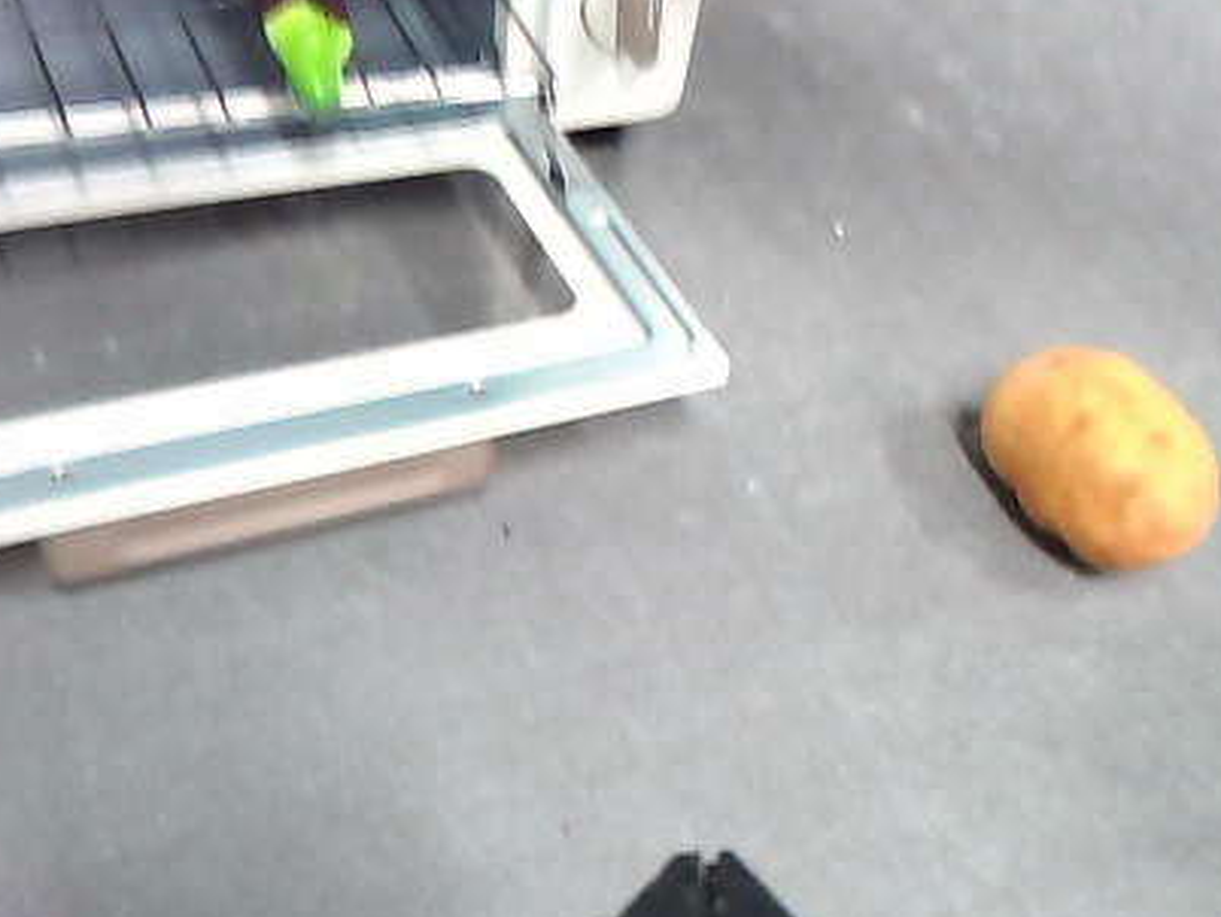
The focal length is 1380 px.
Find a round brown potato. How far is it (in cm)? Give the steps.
Position in the image: (1110, 466)
Opposite edges: (1014, 368), (1190, 544)
Size in the image = sqrt((1190 - 1014)^2 + (544 - 368)^2) = 249 px
Physical size: about 8.7 cm
Distance from the camera = focal length * physical size / size in the image = 1380 * 8.7 / 249 = 48.2 cm
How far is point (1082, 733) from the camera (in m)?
0.454
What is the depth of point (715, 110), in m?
0.629
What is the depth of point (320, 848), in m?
0.380
